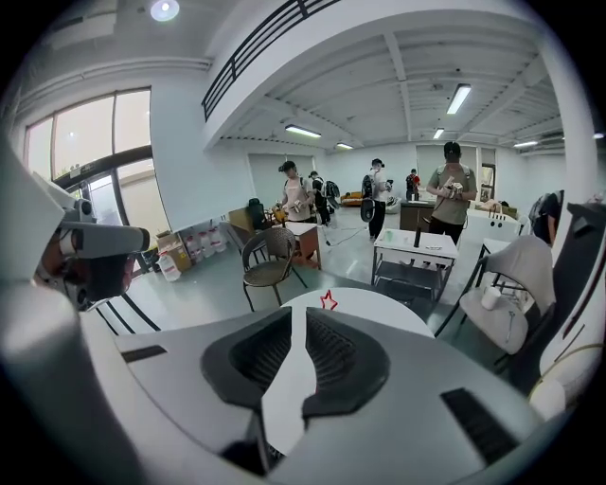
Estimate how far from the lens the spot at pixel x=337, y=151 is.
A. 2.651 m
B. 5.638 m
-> B
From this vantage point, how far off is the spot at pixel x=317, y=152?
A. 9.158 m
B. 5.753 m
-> B
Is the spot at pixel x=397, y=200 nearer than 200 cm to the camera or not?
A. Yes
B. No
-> B
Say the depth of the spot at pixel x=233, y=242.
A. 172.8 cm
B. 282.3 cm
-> A
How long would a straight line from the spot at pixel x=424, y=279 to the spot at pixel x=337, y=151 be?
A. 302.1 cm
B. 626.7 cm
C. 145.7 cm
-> B
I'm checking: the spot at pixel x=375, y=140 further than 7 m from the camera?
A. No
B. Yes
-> A
